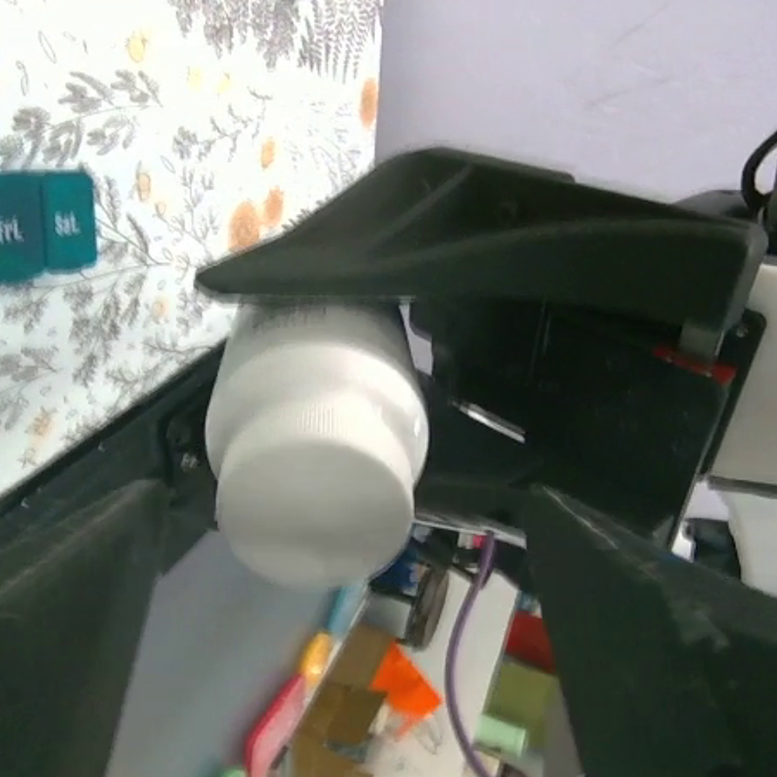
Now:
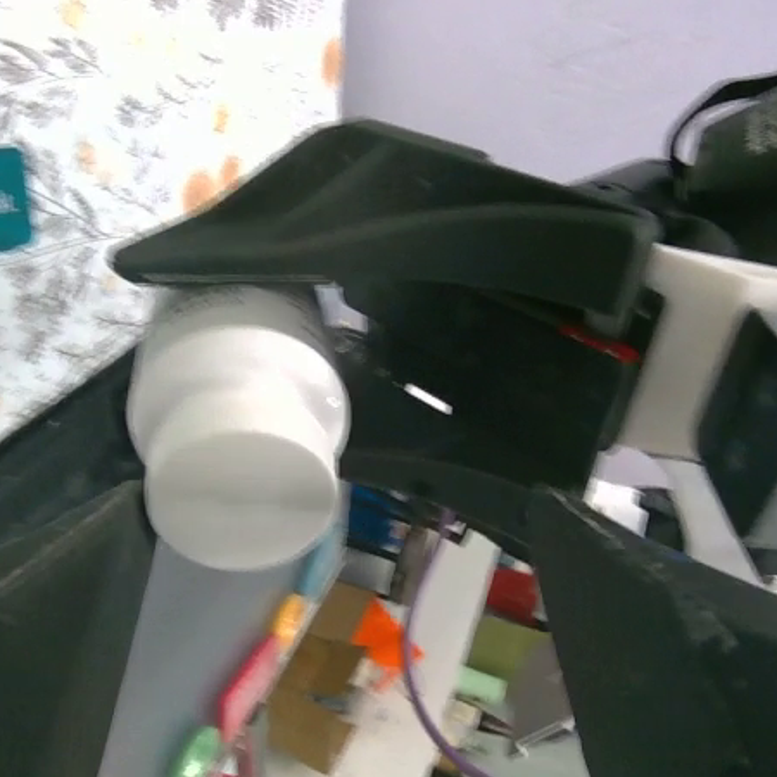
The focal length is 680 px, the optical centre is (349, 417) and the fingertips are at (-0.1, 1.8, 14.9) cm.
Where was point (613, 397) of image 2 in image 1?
[714, 421]
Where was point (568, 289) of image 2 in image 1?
[673, 302]
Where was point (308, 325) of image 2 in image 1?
[389, 344]
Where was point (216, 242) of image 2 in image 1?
[303, 261]
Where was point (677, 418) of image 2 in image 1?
out of view
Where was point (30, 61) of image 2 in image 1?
[97, 92]
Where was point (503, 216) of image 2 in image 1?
[602, 232]
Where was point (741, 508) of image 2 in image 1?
out of view
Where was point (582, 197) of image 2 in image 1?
[685, 212]
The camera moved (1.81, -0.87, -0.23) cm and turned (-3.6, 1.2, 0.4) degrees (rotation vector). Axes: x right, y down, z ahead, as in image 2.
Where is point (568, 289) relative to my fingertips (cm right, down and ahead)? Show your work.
In image 1: (673, 302)
Lens distortion: small
With the camera's turn undone = (673, 302) rotated by (3.6, -1.2, -0.4) degrees = (659, 257)
Parallax in x = 659 - 568 = 91 px
Pixels from centre = 659 - 349 = 310 px
Depth = (focal length * move right - pixels from centre * move ahead) / parallax = (680 * 1.81 - 310 * (-0.23)) / 91 = (1230.8 - (-71.3)) / 91 = 1302.1 / 91 = 14.3 cm
Right of the camera = (x - centre x) * depth / focal length = (568 - 349) * 14.3 / 680 = 4.6 cm
Down from the camera = (y - centre y) * depth / focal length = (289 - 417) * 14.3 / 680 = -2.7 cm
From the fingertips = (right, down, depth) - fingertips = (4.6, -2.7, 14.3) - (-0.1, 1.8, 14.9) = (4.7, -4.5, -0.6) cm
Would the fingertips close on that exact spot? no
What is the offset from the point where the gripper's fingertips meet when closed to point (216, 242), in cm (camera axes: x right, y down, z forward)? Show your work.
In image 1: (303, 261)
Lens distortion: small
With the camera's turn undone = (303, 261) rotated by (3.6, -1.2, -0.4) degrees = (287, 215)
Parallax in x = 287 - 216 = 71 px
Pixels from centre = 287 - 349 = -62 px
Depth = (focal length * move right - pixels from centre * move ahead) / parallax = (680 * 1.81 - (-62) * (-0.23)) / 71 = (1230.8 - 14.26) / 71 = 1216.54 / 71 = 17.1 cm
Right of the camera = (x - centre x) * depth / focal length = (216 - 349) * 17.1 / 680 = -3.3 cm
Down from the camera = (y - centre y) * depth / focal length = (242 - 417) * 17.1 / 680 = -4.4 cm
From the fingertips = (right, down, depth) - fingertips = (-3.3, -4.4, 17.1) - (-0.1, 1.8, 14.9) = (-3.2, -6.2, 2.2) cm
Would the fingertips close on that exact spot? no
